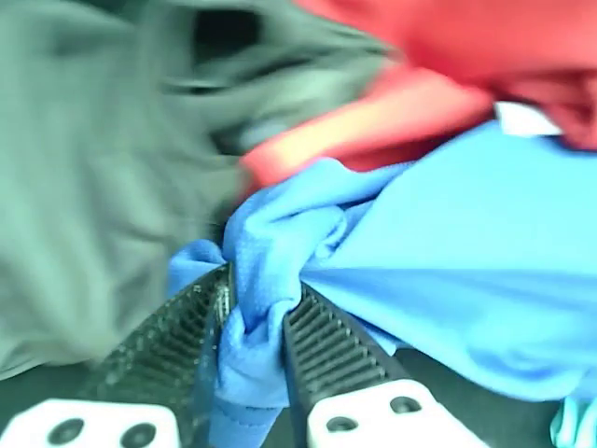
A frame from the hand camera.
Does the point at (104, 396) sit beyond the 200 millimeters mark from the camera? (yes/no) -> no
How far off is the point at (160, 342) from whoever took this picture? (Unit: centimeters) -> about 9.4 centimeters
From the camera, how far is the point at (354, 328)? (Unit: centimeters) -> about 10.3 centimeters
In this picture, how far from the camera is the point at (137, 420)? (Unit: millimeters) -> about 71 millimeters
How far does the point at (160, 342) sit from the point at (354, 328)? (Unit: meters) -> about 0.045 meters
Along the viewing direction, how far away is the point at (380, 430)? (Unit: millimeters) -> about 72 millimeters
